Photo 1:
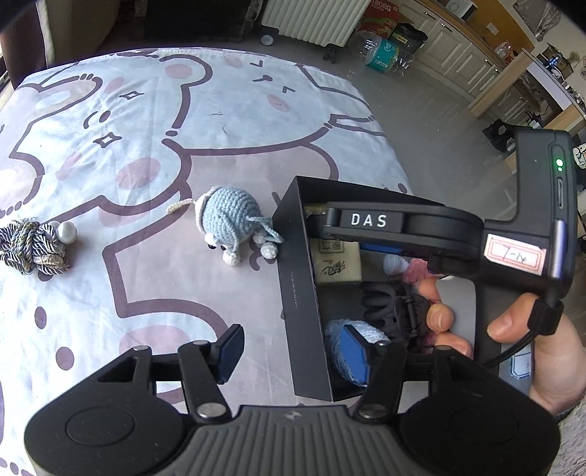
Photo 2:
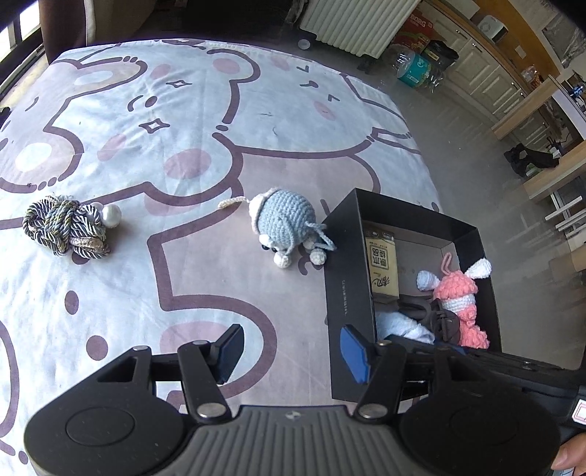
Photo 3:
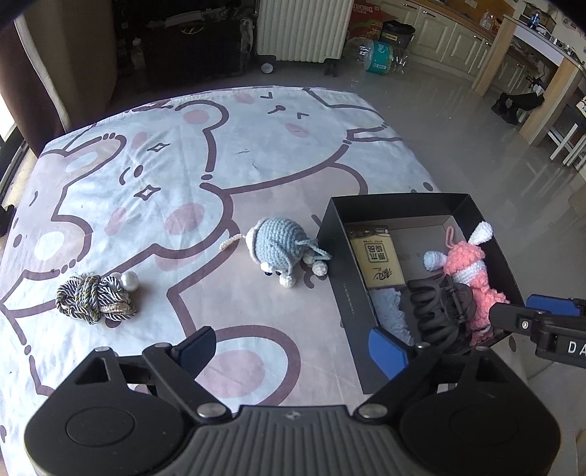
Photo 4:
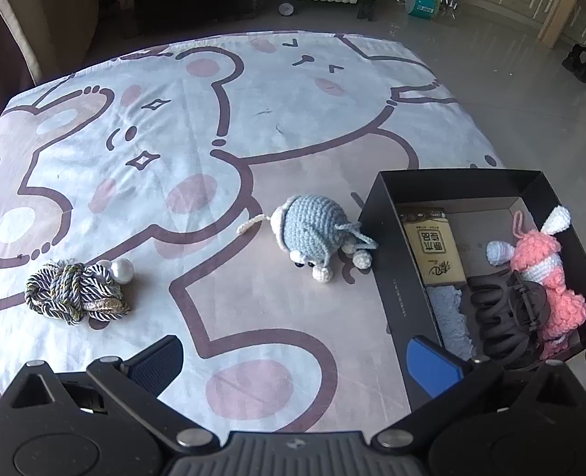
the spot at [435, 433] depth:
58 mm
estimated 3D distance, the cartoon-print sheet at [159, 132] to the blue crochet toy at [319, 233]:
224 mm
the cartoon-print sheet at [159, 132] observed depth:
340 mm
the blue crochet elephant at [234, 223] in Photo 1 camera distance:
207 mm
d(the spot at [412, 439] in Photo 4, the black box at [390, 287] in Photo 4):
191 mm
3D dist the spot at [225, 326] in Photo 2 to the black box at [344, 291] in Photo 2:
100 mm
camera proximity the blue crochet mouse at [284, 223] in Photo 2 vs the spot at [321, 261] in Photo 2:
The blue crochet mouse at [284, 223] in Photo 2
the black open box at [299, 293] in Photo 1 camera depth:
205 mm
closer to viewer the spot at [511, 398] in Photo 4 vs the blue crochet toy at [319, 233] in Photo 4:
The spot at [511, 398] in Photo 4
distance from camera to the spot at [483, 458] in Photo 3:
36 mm
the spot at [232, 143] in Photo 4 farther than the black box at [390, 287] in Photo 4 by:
95 mm
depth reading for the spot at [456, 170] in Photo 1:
847 mm
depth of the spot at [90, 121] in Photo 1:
241 mm
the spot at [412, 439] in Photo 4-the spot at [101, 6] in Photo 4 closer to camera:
The spot at [412, 439] in Photo 4
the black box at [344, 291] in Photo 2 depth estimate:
221 mm
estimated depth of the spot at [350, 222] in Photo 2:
221 mm
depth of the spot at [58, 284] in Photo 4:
211 mm
